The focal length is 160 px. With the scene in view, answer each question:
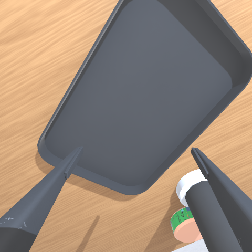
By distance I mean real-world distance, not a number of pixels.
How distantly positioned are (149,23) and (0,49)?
17.3 cm

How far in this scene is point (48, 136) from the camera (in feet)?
0.80

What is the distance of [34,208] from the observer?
0.07 metres

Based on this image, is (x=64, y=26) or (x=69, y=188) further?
(x=69, y=188)

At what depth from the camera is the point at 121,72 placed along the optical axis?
209 millimetres

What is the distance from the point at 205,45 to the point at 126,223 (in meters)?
0.37

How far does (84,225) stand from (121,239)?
102 millimetres

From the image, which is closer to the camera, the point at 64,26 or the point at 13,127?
the point at 64,26

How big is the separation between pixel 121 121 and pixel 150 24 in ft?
0.42

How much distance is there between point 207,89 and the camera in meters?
0.23

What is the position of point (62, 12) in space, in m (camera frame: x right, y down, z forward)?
(-0.068, -0.123, 0.182)

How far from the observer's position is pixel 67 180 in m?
0.29

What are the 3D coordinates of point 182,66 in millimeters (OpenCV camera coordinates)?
(77, -80, 210)

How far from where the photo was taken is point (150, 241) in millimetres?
394

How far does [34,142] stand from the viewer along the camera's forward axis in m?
0.25

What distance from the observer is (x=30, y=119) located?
23.4 centimetres
